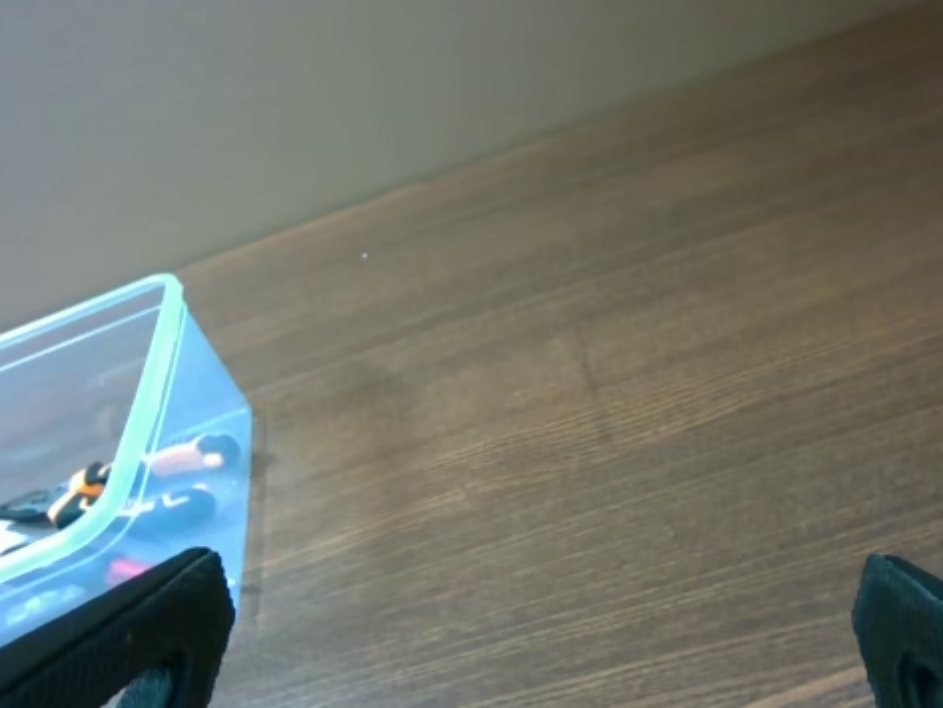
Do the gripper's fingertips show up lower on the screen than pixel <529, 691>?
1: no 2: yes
1
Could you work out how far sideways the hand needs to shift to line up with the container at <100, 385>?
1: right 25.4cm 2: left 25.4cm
2
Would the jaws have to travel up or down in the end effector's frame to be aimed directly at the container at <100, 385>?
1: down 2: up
1
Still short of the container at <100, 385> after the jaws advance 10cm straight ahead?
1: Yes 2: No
1
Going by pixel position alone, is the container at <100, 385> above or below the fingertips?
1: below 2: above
2
